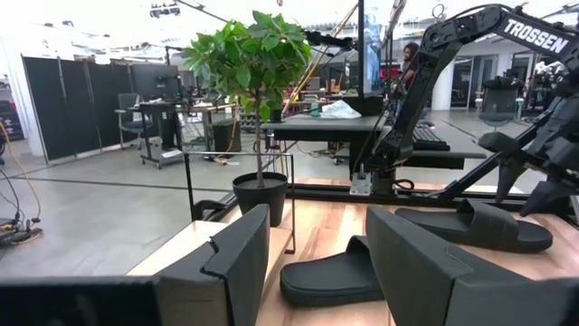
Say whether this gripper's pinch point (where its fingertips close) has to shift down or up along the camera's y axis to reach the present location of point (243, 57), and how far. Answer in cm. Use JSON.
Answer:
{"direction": "up", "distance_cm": 21.8}

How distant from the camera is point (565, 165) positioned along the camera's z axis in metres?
0.450

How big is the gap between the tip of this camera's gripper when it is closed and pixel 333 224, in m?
0.557

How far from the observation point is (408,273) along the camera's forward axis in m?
0.075

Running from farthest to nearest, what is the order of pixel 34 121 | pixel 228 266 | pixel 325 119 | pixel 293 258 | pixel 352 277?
pixel 34 121 → pixel 325 119 → pixel 293 258 → pixel 352 277 → pixel 228 266

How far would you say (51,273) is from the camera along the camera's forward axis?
2.052m

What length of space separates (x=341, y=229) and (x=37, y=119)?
210.68 inches

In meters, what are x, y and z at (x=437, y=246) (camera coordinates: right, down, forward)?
(0.036, 0.020, 0.071)

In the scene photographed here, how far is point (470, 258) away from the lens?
66mm

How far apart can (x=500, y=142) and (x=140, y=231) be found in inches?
109.53

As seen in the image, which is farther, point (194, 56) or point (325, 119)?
point (325, 119)

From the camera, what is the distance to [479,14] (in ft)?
1.687

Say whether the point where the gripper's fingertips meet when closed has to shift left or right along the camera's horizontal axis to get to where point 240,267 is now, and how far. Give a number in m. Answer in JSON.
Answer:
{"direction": "left", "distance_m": 0.022}

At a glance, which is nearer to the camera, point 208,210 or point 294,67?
point 294,67

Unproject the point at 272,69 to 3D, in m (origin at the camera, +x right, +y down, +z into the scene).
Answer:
(-0.036, -0.180, 0.547)

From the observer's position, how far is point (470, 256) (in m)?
0.066

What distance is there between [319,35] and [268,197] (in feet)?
3.037

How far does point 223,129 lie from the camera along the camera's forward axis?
4.774 meters

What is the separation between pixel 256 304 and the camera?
0.084 meters

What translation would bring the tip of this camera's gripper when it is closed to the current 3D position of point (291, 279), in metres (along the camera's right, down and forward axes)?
(-0.011, 0.142, 0.306)

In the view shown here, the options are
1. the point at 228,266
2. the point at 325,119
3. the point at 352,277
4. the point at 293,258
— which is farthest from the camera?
the point at 325,119

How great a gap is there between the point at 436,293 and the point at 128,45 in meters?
6.208

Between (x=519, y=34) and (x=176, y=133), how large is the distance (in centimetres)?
497.9

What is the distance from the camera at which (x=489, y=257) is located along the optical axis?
1.648 feet

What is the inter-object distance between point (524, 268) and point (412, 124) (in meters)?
0.335

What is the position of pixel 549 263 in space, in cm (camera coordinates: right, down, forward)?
(42.3, 16.1, 47.7)

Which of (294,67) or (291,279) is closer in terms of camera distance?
(291,279)
